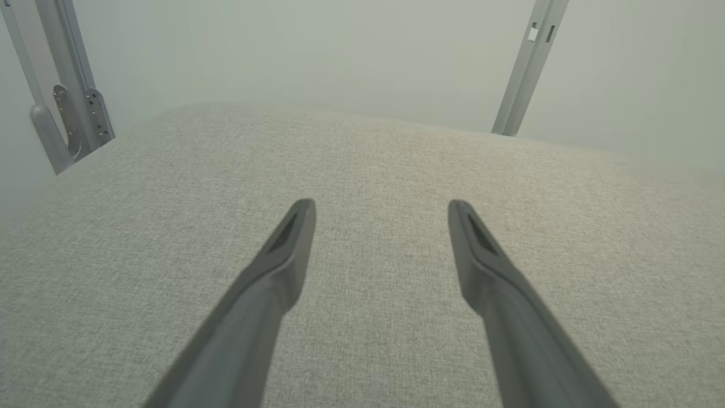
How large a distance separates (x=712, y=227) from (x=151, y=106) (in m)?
0.947

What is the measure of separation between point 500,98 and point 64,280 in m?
0.836

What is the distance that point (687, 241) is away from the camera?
0.941 ft

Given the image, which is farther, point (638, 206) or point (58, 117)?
point (58, 117)

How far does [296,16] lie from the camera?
64.9 cm

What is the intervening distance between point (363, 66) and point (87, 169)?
0.565 m

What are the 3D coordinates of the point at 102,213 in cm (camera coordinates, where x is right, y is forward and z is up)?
(-19.1, 24.5, -0.7)

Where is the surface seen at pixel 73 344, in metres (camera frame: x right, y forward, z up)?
(-0.151, 0.174, -0.074)

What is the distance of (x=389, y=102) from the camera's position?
0.775 meters

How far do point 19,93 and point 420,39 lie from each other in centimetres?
75.1

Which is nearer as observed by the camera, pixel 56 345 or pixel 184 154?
pixel 56 345

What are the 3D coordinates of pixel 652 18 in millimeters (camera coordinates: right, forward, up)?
(630, 670, 403)

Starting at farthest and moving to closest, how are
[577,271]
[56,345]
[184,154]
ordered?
[184,154] > [577,271] > [56,345]

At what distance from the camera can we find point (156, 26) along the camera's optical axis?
0.635 meters

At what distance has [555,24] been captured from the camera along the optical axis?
0.689 meters

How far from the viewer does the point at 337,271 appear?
0.224 metres

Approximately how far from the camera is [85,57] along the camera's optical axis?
65.5cm

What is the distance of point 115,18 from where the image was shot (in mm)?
618

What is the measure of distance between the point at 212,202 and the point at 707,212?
492 millimetres

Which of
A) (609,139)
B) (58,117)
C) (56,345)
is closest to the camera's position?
(56,345)

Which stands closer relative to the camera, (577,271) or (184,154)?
(577,271)

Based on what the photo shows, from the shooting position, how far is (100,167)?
0.288 metres

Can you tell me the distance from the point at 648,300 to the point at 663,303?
0.012 m
